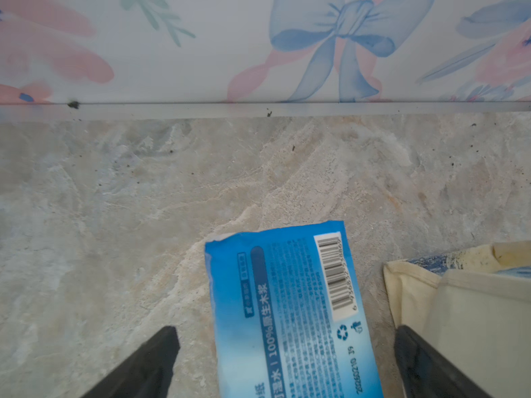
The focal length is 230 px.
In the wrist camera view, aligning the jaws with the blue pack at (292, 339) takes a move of 0.3 centimetres right and 2.8 centimetres down.
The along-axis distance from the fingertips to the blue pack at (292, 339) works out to 1.7 centimetres.
